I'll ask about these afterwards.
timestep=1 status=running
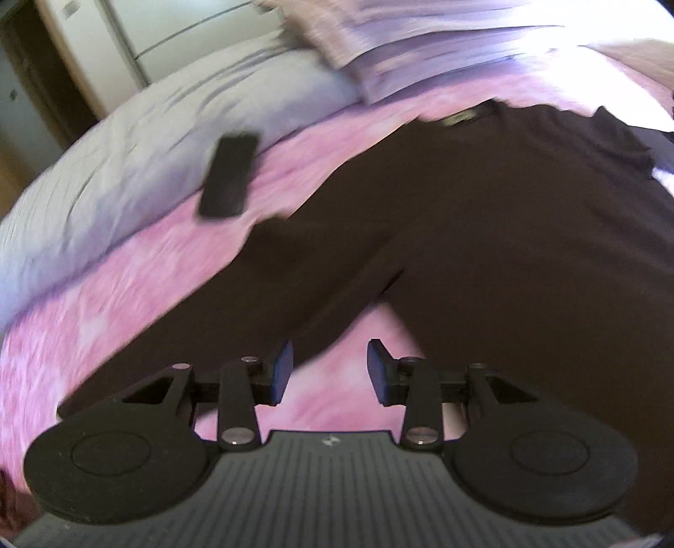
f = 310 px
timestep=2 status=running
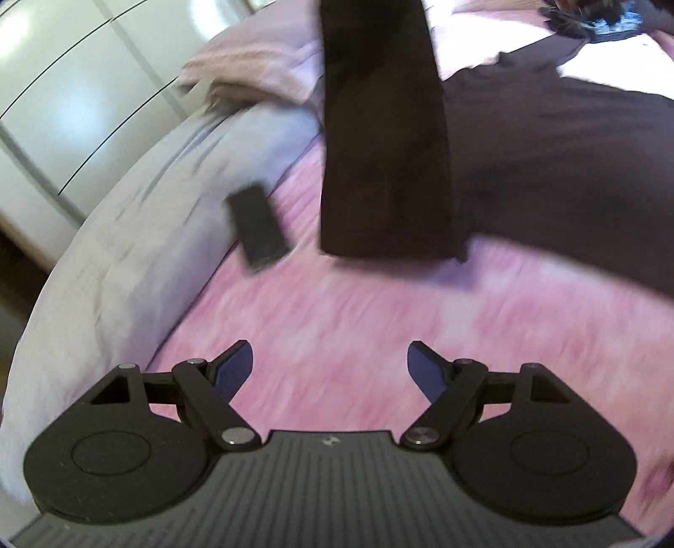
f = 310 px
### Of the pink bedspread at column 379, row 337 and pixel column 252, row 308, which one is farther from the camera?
pixel column 252, row 308

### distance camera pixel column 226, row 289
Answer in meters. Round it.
around 0.44 metres

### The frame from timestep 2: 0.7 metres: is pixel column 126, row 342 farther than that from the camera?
no

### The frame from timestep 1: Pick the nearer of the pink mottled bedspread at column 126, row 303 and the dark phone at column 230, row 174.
the pink mottled bedspread

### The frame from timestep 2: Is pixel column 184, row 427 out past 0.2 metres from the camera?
no

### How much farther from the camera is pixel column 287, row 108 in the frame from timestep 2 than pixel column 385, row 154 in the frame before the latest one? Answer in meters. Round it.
0.16 metres

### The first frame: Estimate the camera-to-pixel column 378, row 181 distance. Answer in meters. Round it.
around 0.38 metres

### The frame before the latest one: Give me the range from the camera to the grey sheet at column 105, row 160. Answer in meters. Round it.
around 0.44 metres

